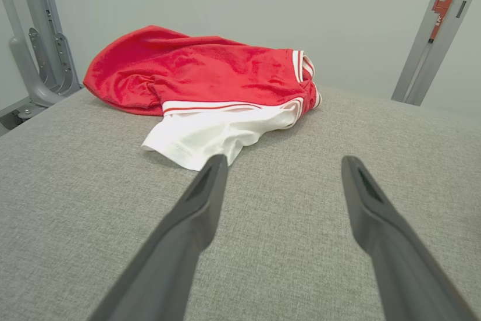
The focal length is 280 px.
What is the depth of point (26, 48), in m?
0.74
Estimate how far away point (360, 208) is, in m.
0.08
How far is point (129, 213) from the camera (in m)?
0.21
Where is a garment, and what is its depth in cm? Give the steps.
Location: (230, 90)
Edge pixels: (83, 82), (298, 118)
Span in pixels = sqrt((298 - 83)**2 + (118 - 82)**2) = 218 px
Real span ~ 24.7 cm
Distance from the camera = focal length * real span / span in pixels = 280 * 24.7 / 218 = 31.7 cm
